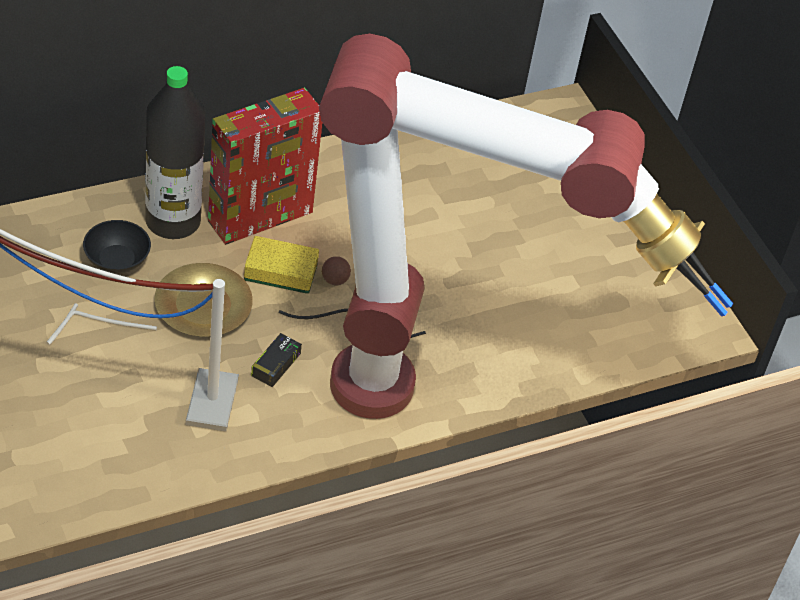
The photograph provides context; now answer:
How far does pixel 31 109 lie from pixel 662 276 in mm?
1181

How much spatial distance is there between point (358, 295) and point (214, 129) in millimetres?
389

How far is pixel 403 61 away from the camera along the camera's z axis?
7.836ft

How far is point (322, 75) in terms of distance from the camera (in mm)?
3327

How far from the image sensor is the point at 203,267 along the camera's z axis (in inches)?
114.90

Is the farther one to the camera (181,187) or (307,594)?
(181,187)

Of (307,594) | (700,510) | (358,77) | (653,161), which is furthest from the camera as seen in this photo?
(653,161)

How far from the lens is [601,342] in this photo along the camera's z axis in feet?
9.593

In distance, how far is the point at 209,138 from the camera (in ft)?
10.928

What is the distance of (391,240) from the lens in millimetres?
2540

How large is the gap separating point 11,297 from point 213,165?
36.6 cm

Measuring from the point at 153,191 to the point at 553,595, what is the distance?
0.866 metres

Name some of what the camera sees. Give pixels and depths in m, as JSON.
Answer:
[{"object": "plate", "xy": [201, 317], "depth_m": 2.863}, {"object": "bottle", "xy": [174, 158], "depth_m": 2.835}]

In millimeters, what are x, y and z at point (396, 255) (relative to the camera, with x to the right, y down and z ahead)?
(-5, -61, 2565)

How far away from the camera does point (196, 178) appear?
2892mm

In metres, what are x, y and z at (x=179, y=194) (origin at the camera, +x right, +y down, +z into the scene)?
(-0.339, -0.162, 2.894)

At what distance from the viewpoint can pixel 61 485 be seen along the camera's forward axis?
8.656ft

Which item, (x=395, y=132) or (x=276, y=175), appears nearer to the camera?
(x=395, y=132)
